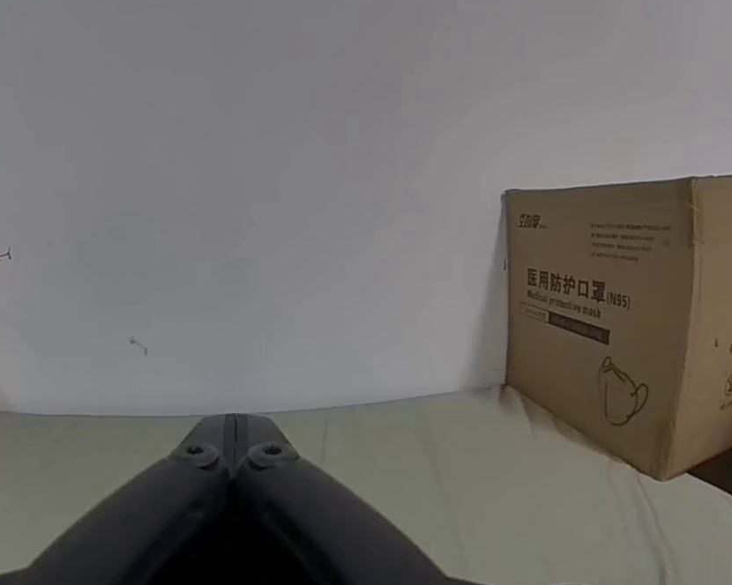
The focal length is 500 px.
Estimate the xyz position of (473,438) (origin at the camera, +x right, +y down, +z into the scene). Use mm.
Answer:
(229, 302, 1017)

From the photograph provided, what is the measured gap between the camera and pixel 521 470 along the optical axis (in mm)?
871

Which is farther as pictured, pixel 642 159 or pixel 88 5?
pixel 642 159

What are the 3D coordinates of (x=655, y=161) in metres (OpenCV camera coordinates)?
(0.912, -0.348, 1.373)

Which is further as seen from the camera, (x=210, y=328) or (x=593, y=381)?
(x=210, y=328)

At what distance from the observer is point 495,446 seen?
3.189 feet

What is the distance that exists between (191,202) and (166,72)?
12.32 inches

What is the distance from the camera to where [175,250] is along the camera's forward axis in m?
1.068

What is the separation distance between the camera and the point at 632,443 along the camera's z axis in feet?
2.791

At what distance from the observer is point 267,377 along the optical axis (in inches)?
46.04

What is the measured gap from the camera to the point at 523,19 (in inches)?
47.17

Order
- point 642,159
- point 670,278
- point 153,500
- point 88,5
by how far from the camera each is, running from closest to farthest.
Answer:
point 153,500
point 670,278
point 88,5
point 642,159

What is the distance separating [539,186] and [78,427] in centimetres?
127.8

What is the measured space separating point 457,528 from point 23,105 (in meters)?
1.240

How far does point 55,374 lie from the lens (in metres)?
1.039

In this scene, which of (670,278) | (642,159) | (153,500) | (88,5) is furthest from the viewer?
(642,159)

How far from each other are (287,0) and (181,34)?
271 millimetres

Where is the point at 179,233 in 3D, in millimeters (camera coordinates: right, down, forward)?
(-417, -128, 1064)

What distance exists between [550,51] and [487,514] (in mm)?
1138

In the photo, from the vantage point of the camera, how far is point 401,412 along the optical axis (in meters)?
1.159

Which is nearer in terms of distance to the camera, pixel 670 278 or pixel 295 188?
pixel 670 278

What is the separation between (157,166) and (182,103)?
0.159 metres

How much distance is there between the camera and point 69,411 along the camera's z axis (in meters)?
1.062
